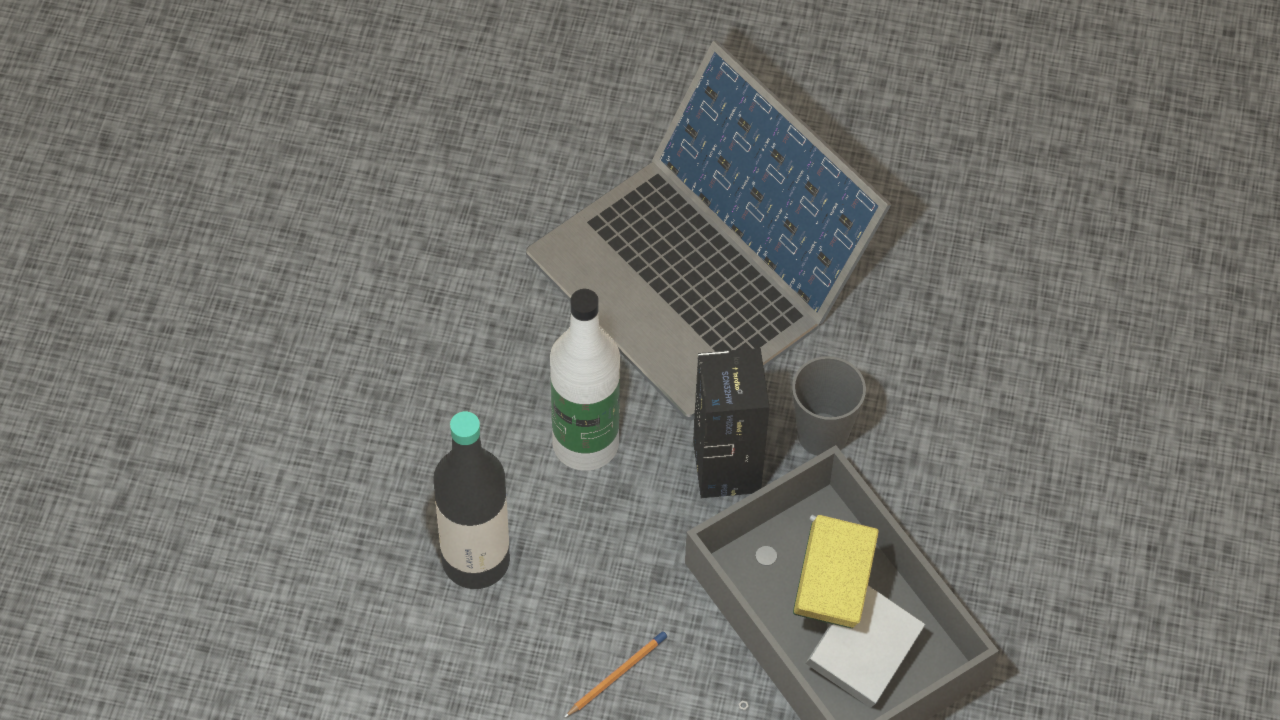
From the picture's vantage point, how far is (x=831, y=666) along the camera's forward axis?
9.964 ft

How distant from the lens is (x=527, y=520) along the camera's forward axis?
3172mm

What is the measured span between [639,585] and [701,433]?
0.605 ft

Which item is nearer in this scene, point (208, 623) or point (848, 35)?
point (208, 623)

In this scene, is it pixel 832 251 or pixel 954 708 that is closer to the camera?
pixel 954 708

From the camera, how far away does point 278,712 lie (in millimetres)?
3048

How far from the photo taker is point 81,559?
10.303 ft

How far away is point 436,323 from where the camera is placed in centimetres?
330.5

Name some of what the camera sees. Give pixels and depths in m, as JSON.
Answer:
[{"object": "coin", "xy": [766, 555], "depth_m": 3.148}, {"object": "pencil", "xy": [618, 672], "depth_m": 3.068}]

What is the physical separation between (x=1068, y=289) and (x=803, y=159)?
361mm

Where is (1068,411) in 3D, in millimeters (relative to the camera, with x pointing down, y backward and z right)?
(59, -3254, 494)

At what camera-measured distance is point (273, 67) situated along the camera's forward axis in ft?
11.467

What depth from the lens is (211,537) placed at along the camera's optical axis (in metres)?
3.157

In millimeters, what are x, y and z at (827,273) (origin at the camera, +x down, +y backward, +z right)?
(-100, -3271, 217)

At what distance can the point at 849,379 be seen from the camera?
3.176 meters

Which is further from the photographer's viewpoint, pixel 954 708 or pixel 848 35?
pixel 848 35

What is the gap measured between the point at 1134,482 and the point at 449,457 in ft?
2.636

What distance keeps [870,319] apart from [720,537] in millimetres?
356
